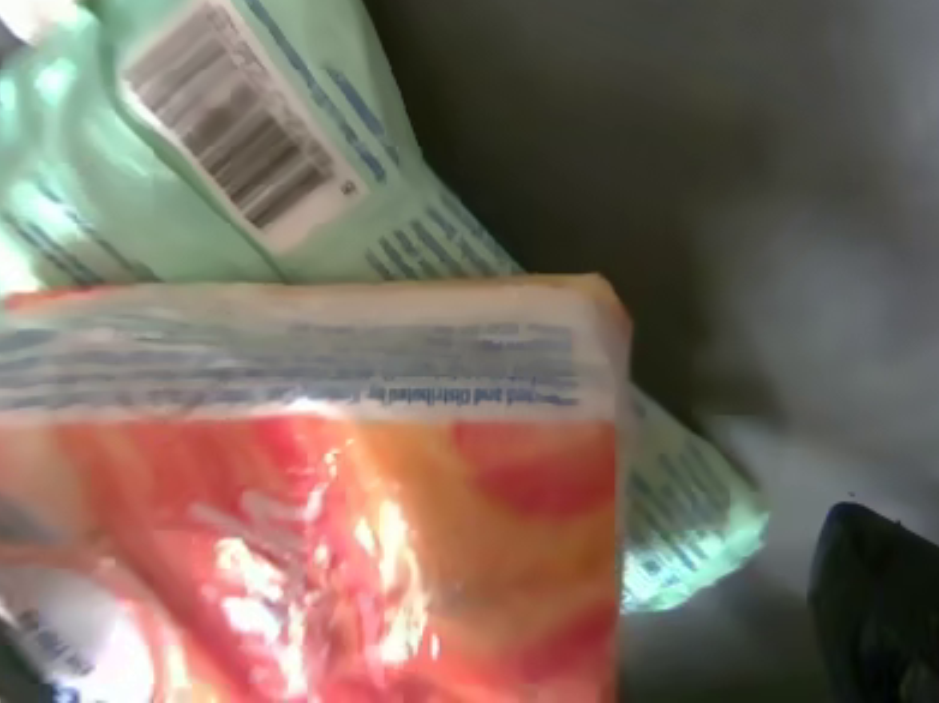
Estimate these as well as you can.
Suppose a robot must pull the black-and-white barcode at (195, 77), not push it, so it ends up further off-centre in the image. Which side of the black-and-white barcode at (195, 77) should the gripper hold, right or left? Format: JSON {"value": "left"}
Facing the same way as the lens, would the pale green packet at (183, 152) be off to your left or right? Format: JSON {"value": "left"}
